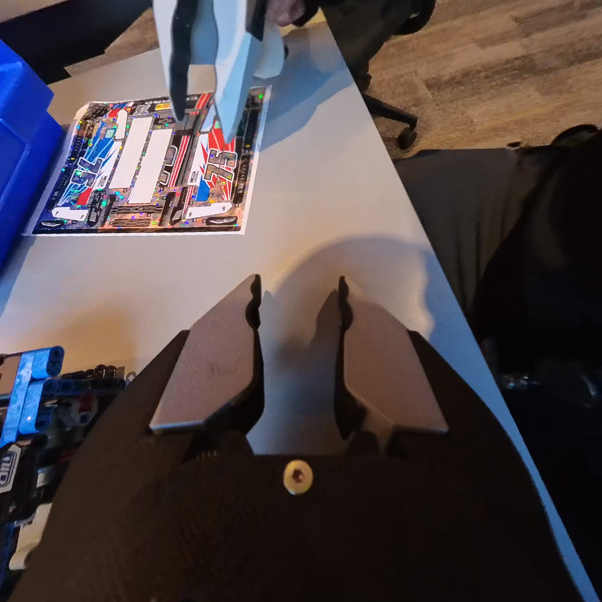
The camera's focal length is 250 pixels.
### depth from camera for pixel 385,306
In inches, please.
Depth: 6.2 inches.

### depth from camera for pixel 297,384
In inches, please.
Depth: 5.9 inches.

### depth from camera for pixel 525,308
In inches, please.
Depth: 6.1 inches.

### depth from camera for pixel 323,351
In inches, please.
Depth: 6.0 inches.

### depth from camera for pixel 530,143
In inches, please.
Depth: 37.3 inches.

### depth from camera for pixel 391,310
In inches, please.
Depth: 6.1 inches.

